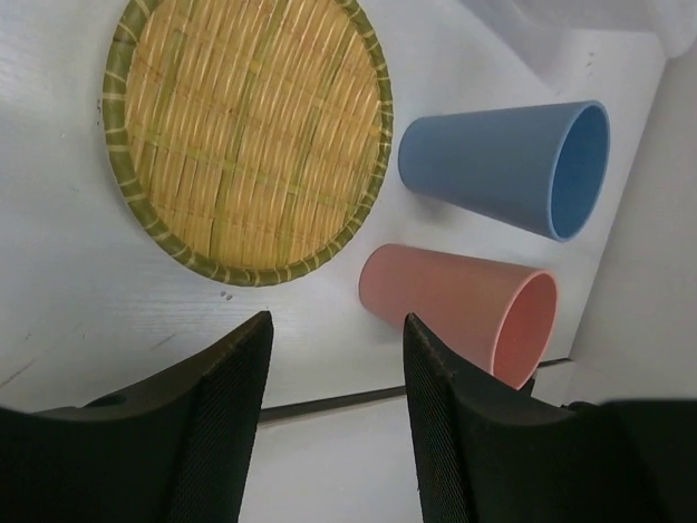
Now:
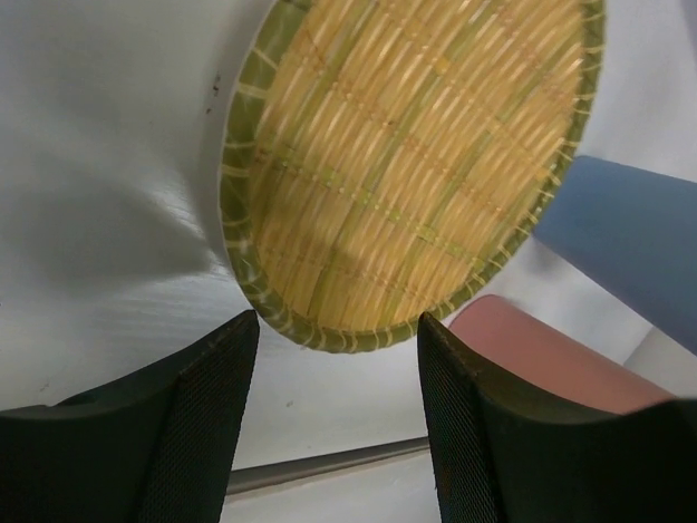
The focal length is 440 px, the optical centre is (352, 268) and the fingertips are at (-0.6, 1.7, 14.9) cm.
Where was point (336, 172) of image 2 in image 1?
[199, 149]
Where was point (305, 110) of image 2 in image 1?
[158, 108]
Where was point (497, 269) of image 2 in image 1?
[368, 209]
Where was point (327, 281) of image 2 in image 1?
[219, 230]
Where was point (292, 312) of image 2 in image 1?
[195, 253]
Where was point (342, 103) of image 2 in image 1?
[186, 100]
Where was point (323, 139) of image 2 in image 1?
[181, 127]
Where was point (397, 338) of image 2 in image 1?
[296, 274]
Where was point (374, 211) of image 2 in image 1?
[243, 176]
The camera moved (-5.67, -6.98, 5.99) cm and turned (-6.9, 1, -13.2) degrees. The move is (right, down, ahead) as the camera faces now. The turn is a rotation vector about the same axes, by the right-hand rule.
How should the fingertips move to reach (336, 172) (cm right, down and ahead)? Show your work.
Match in image 1: (199, 149)
Lens distortion: small
Corrected for the turn = (199, 149) rotated by (6.9, -1, 13.2) degrees = (222, 54)
Disparity in y = 54 - 172 = -118 px
Pixels from centre = 54 - 268 = -214 px
Depth = (focal length * move down - pixels from centre * move ahead) / disparity = (440 * (-6.98) - (-214) * 5.99) / (-118) = (-3071.2 - (-1281.86)) / (-118) = -1789.34 / (-118) = 15.2 cm
Right of the camera = (x - centre x) * depth / focal length = (336 - 352) * 15.2 / 440 = -0.6 cm
Down from the camera = (y - centre y) * depth / focal length = (172 - 268) * 15.2 / 440 = -3.3 cm
From the fingertips = (right, down, depth) - fingertips = (-0.6, -3.3, 15.2) - (-0.6, 1.7, 14.9) = (0.0, -5.0, 0.3) cm
Between the fingers? no
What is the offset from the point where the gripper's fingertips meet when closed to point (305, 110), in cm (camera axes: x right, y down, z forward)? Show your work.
Match in image 1: (158, 108)
Lens distortion: small
Corrected for the turn = (158, 108) rotated by (6.9, -1, 13.2) degrees = (188, -1)
Disparity in x = 188 - 305 = -117 px
Pixels from centre = 188 - 352 = -164 px
Depth = (focal length * move right - pixels from centre * move ahead) / disparity = (440 * (-5.67) - (-164) * 5.99) / (-117) = (-2494.8 - (-982.36)) / (-117) = -1512.44 / (-117) = 12.9 cm
Right of the camera = (x - centre x) * depth / focal length = (305 - 352) * 12.9 / 440 = -1.4 cm
Down from the camera = (y - centre y) * depth / focal length = (110 - 268) * 12.9 / 440 = -4.6 cm
From the fingertips = (right, down, depth) - fingertips = (-1.4, -4.6, 12.9) - (-0.6, 1.7, 14.9) = (-0.8, -6.3, -2.0) cm
Between the fingers? no
